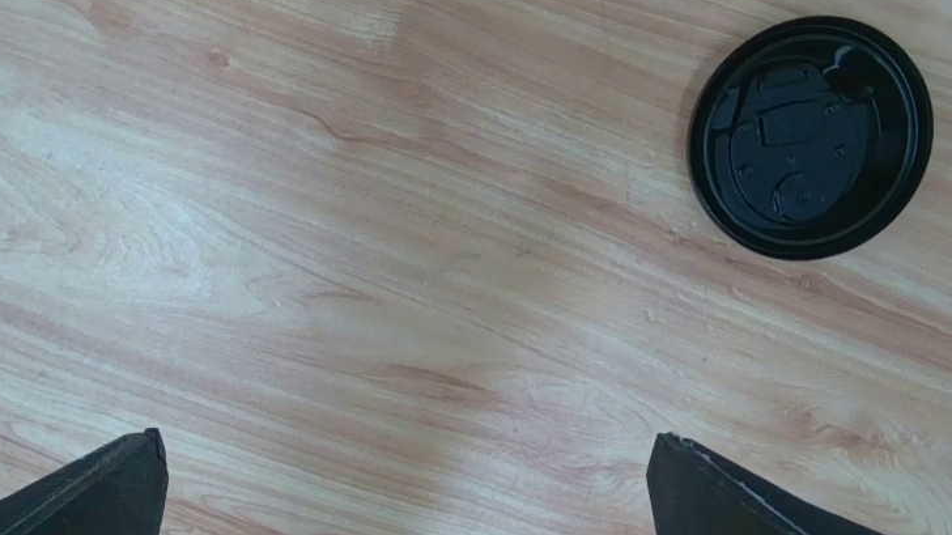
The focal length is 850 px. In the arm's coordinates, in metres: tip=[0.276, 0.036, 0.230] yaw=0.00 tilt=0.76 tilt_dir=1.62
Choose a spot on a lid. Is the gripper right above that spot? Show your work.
Lid: at (811, 124)
Going straight down, the gripper lands at: (435, 333)
Offset right in the picture ~ 0.148 m
Offset up in the picture ~ 0.083 m
Picture right, in the arm's axes = (cos(yaw), sin(yaw)) = (cos(0.00), sin(0.00)) = (1.000, 0.000)
Picture up, in the arm's axes = (-sin(yaw), cos(yaw)) = (0.000, 1.000)
Move = offset right * picture right + offset up * picture up = 0.148 * (1.000, 0.000) + 0.083 * (0.000, 1.000) = (0.148, 0.083) m
Goal = tip + move = (0.276, 0.036) + (0.148, 0.083) = (0.424, 0.119) m
Length of the move = sqrt(0.148**2 + 0.083**2) = 0.170 m
Lined up (within 0.02 m)? 0.170 >= 0.02, so no
